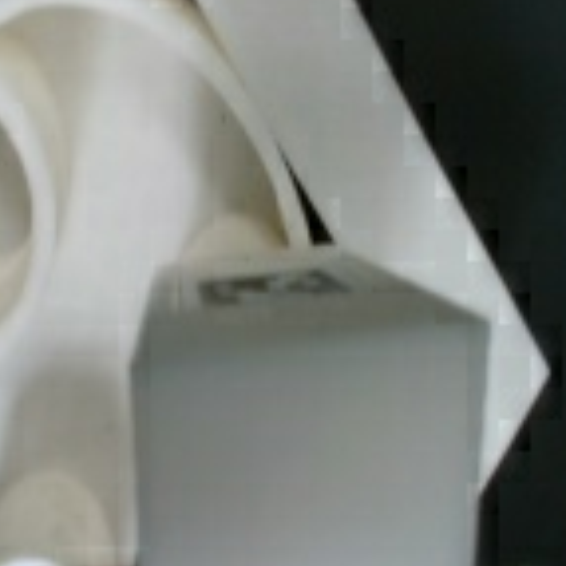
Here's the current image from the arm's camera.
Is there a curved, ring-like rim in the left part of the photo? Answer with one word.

Yes

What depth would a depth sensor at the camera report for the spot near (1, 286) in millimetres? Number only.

131

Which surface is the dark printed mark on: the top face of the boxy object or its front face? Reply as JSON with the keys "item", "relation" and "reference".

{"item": "dark printed mark", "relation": "on", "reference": "top face of the boxy object"}

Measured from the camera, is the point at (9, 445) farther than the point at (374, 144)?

yes

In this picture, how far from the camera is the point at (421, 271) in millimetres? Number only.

127

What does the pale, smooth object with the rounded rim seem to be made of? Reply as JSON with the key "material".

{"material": "plastic"}

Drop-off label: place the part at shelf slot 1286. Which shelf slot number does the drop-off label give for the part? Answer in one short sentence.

The part goes at shelf slot 1286.

